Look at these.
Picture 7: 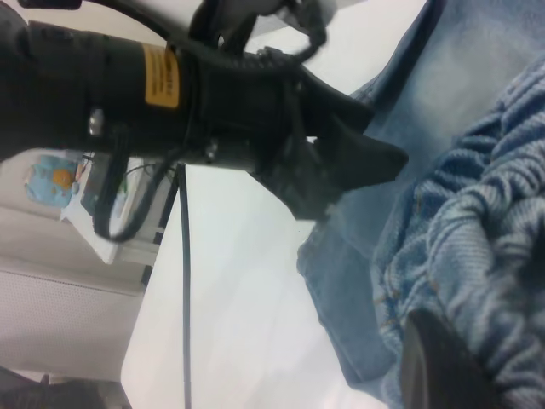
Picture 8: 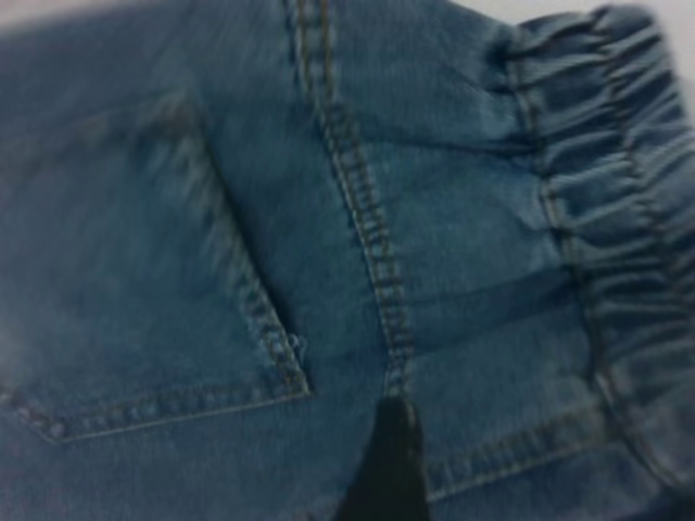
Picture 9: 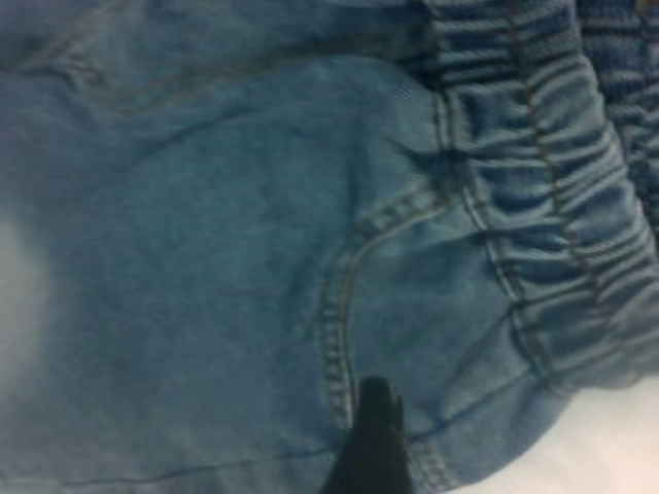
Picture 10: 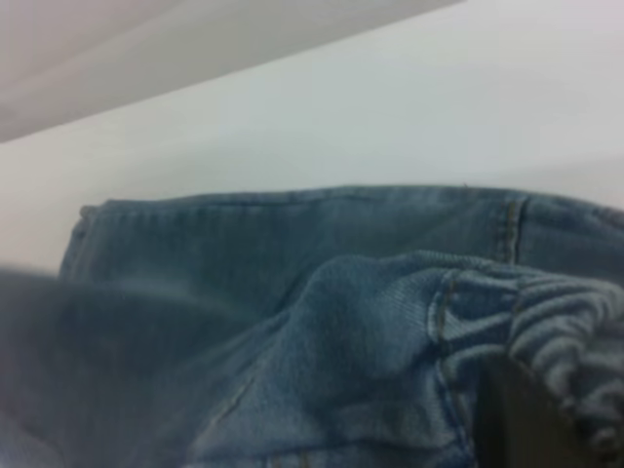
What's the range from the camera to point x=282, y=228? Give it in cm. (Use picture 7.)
50.5

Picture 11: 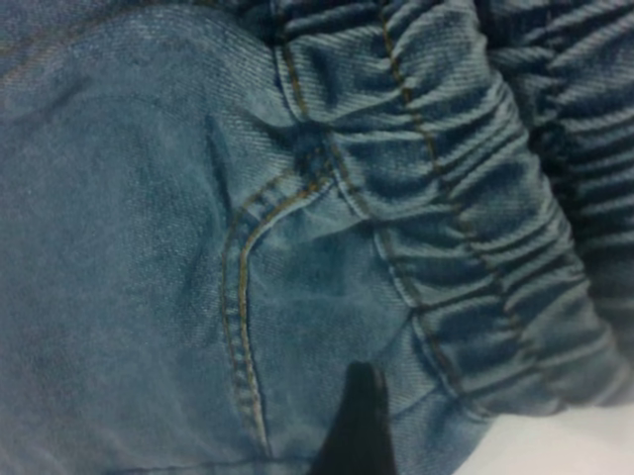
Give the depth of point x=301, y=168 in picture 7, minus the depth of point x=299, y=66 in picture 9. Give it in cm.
4.0

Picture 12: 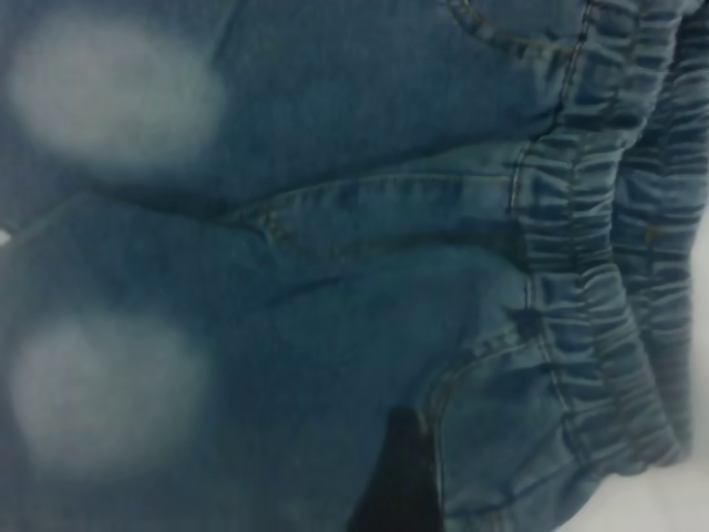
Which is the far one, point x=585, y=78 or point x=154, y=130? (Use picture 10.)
point x=154, y=130

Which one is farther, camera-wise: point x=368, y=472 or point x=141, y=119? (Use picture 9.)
point x=141, y=119

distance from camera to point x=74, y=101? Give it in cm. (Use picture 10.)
61.8

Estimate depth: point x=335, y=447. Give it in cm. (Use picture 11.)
9.4

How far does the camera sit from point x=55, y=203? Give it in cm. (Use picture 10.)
54.9

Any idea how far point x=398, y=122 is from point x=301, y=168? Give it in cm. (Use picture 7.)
14.3

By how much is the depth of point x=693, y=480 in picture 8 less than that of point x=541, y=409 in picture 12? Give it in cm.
4.7

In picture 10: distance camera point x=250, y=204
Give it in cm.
43.4

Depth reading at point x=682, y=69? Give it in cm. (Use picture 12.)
32.1

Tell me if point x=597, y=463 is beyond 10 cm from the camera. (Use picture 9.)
yes

